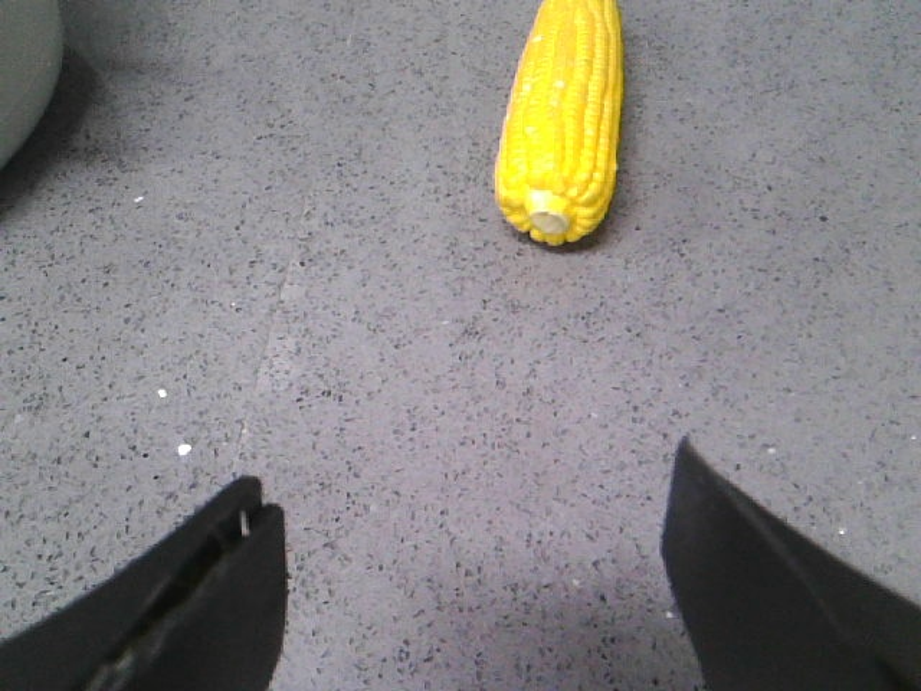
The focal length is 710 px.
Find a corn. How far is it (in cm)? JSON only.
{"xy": [561, 130], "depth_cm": 29.1}
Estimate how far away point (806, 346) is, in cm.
29.0
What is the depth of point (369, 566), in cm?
24.8
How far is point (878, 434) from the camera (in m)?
0.269
